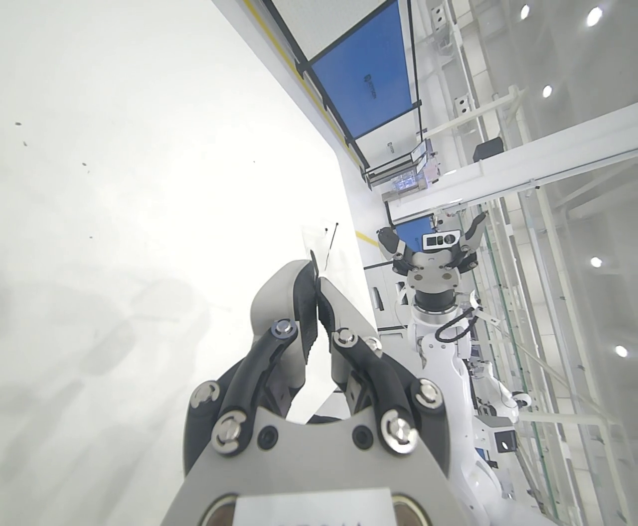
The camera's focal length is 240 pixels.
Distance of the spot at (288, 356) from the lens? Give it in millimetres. 88mm
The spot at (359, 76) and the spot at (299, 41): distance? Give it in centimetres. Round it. 65cm
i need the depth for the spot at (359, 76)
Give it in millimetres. 2189mm
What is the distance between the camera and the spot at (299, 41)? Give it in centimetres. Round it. 186cm
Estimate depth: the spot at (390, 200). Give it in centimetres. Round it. 425cm
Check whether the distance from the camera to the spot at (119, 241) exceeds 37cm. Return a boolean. false
